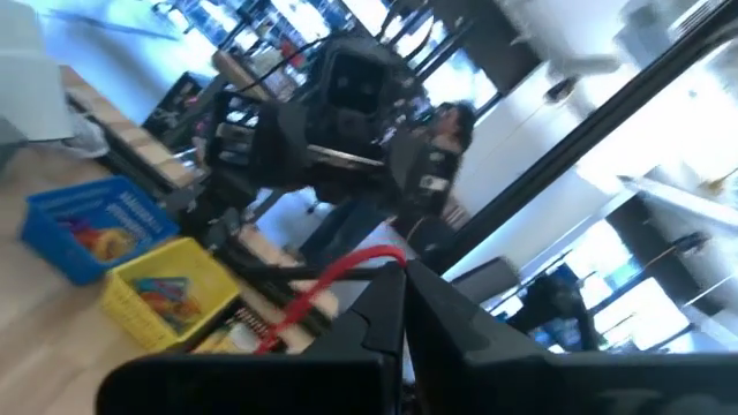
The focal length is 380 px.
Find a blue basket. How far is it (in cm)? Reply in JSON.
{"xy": [106, 202], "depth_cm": 54.0}
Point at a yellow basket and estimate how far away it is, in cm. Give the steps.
Location: (180, 259)
Opposite edges: (125, 327), (207, 252)
Apparent size = sqrt((207 - 125)^2 + (327 - 252)^2) = 111 px
Real size ≈ 15.5 cm
Distance = focal length * real size / apparent size = 380 * 15.5 / 111 = 53.1 cm
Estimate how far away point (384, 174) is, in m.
0.279
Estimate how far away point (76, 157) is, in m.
0.581
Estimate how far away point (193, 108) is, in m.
1.967
